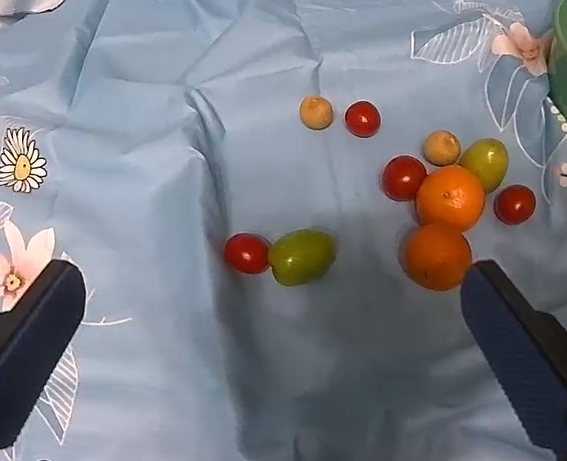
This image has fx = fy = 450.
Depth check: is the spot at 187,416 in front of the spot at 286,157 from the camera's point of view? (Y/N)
Y
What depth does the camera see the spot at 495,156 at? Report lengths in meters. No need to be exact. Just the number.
0.28
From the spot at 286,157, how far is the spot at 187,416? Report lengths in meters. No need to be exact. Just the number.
0.20
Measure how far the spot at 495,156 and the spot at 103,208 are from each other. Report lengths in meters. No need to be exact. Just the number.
0.29
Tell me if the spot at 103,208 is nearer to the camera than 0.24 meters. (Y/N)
N
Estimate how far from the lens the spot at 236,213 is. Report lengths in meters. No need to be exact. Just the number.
0.32
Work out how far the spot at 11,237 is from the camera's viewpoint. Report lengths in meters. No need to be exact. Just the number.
0.32
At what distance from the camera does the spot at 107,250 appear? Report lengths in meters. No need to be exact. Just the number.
0.31
